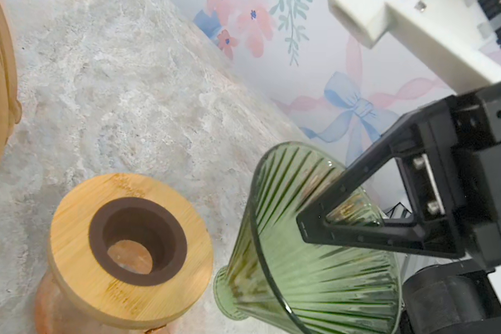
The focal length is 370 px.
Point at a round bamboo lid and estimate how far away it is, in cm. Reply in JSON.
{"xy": [123, 210], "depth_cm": 24.2}
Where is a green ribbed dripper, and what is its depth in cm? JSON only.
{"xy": [324, 291], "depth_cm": 20.8}
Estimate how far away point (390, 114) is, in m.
0.603
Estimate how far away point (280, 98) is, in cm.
68.3
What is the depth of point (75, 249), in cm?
21.0
